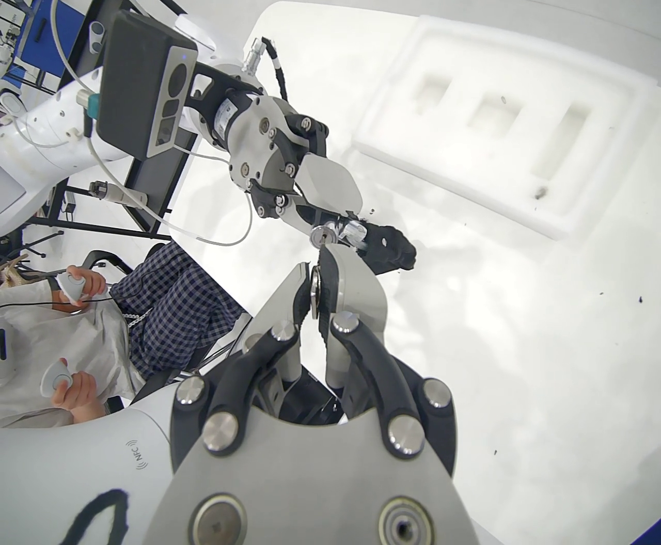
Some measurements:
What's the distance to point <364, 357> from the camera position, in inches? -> 2.9 inches
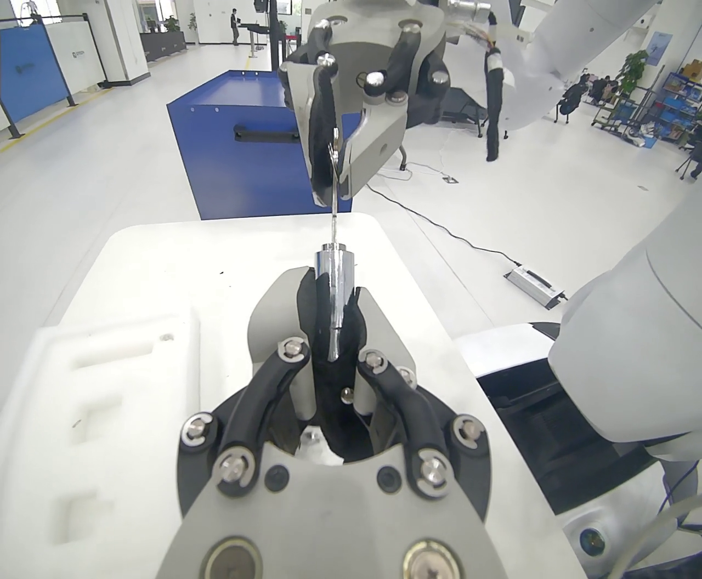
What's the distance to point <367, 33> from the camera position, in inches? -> 4.8 inches
